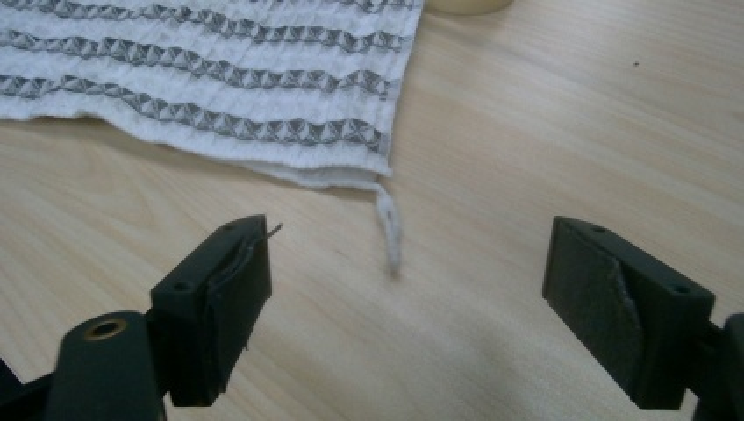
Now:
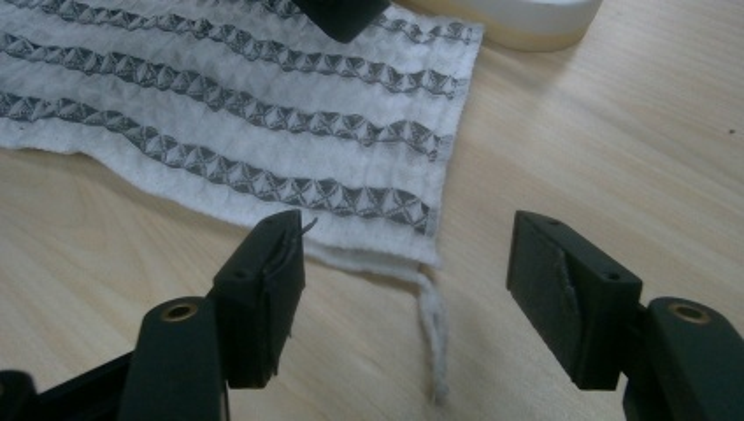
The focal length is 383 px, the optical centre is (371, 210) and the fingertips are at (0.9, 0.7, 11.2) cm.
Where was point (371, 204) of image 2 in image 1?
[333, 134]
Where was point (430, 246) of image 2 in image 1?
[383, 161]
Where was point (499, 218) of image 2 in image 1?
[442, 142]
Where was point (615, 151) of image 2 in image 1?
[544, 87]
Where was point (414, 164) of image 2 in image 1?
[368, 102]
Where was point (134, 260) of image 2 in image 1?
[137, 196]
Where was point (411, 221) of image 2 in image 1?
[365, 141]
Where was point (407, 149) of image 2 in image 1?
[361, 91]
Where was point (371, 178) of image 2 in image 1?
[332, 115]
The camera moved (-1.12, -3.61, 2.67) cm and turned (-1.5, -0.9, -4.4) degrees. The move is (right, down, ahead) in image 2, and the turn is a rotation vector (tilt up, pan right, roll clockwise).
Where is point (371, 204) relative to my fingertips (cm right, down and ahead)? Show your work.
Same point in image 1: (333, 134)
Lens distortion: small
Corrected for the turn = (333, 134) rotated by (1.5, 0.9, 4.4) degrees = (345, 121)
Shift in y = 121 - 204 = -83 px
Pixels from centre = 121 - 210 = -89 px
Depth = (focal length × move down - pixels from centre × move ahead) / shift = (383 × (-3.61) - (-89) × 2.67) / (-83) = (-1382.63 - (-237.63)) / (-83) = -1145 / (-83) = 13.8 cm
Right of the camera = (x - centre x) × depth / focal length = (371 - 371) × 13.8 / 383 = 0.0 cm
Down from the camera = (y - centre y) × depth / focal length = (204 - 210) × 13.8 / 383 = -0.2 cm
Offset = (right, down, depth) - fingertips = (0.0, -0.2, 13.8) - (0.9, 0.7, 11.2) = (-0.9, -0.9, 2.6) cm
If I closed now, would that point be between the fingertips? no
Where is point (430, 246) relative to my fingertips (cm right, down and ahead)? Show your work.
Same point in image 1: (383, 161)
Lens distortion: small
Corrected for the turn = (383, 161) rotated by (1.5, 0.9, 4.4) degrees = (393, 152)
Shift in y = 152 - 246 = -94 px
Pixels from centre = 152 - 210 = -58 px
Depth = (focal length × move down - pixels from centre × move ahead) / shift = (383 × (-3.61) - (-58) × 2.67) / (-94) = (-1382.63 - (-154.86)) / (-94) = -1227.77 / (-94) = 13.1 cm
Right of the camera = (x - centre x) × depth / focal length = (430 - 371) × 13.1 / 383 = 2.0 cm
Down from the camera = (y - centre y) × depth / focal length = (246 - 210) × 13.1 / 383 = 1.2 cm
Offset = (right, down, depth) - fingertips = (2.0, 1.2, 13.1) - (0.9, 0.7, 11.2) = (1.1, 0.5, 1.9) cm
If I closed now, would that point be between the fingertips? maybe
